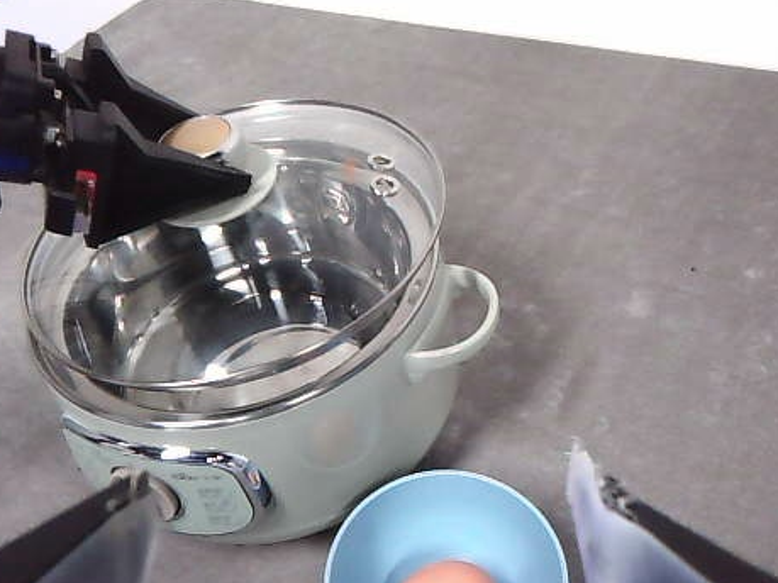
(1) Suppose the image is rotated 180 degrees. Which of the steamer or the lid would end up nearer the top edge?
Solution: the steamer
(2) The lid gets reached by a sideways scan starting at the image centre if the scan goes which way, left or right?
Solution: left
(3) Is the horizontal gap from the lid to the right edge bigger than half the image width?
Solution: yes
